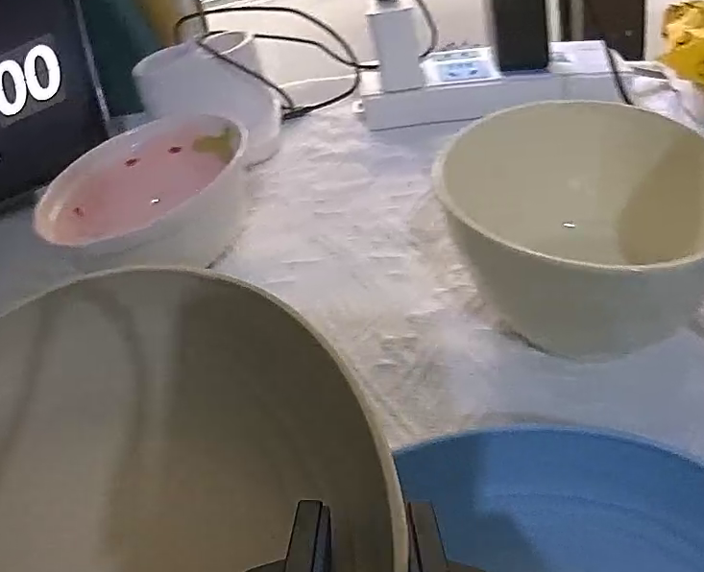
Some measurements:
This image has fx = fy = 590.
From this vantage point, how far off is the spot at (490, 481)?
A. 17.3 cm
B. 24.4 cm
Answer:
A
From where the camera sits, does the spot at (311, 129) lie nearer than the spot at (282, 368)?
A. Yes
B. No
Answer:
B
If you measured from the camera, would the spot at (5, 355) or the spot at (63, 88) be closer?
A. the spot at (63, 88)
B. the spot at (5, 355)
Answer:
B
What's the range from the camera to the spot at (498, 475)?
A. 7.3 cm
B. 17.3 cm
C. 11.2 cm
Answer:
B
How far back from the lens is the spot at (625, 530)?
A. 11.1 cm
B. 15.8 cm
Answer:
B
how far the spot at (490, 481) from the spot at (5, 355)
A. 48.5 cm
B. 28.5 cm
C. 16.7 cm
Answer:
C
